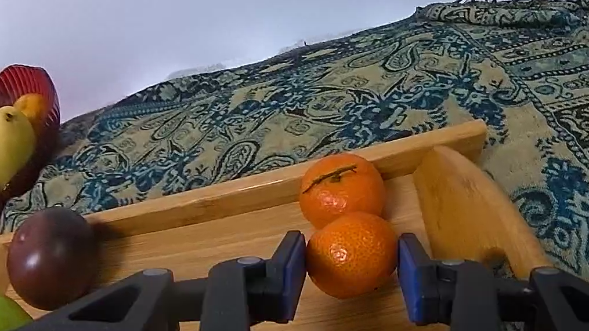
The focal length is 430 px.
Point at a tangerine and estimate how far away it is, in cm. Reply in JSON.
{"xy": [351, 254], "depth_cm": 13.5}
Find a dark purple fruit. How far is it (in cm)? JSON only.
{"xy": [52, 259], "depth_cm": 18.8}
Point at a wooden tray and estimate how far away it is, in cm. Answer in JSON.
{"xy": [442, 200], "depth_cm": 18.9}
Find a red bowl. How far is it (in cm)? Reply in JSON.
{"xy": [20, 79], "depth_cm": 43.4}
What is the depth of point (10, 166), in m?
0.344
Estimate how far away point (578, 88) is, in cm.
27.2
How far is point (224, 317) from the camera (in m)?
0.071
